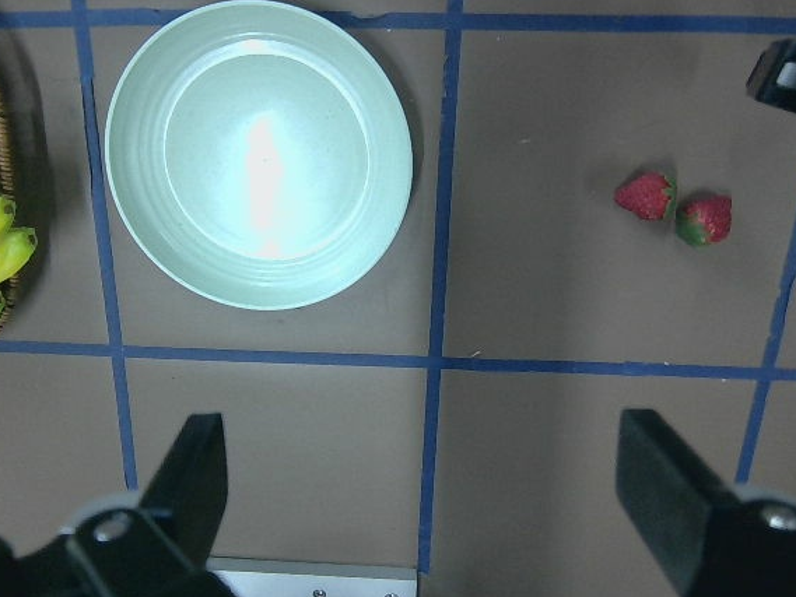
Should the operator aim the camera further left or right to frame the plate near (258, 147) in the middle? left
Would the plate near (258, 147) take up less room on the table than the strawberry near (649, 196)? no
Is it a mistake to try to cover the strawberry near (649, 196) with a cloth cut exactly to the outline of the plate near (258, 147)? no
